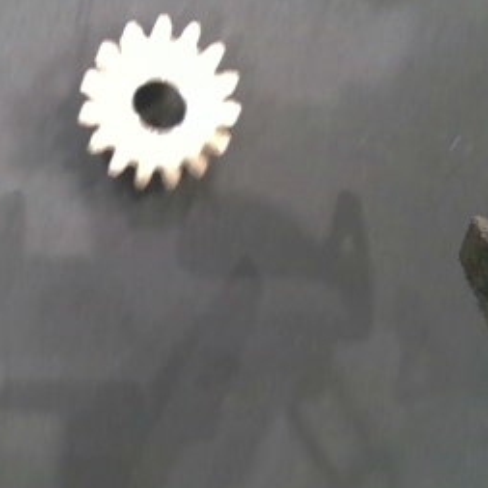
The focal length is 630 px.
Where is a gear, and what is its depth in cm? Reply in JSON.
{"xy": [159, 110], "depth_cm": 17.3}
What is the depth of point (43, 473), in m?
0.221
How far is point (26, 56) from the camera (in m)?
0.183
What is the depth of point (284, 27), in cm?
18.2
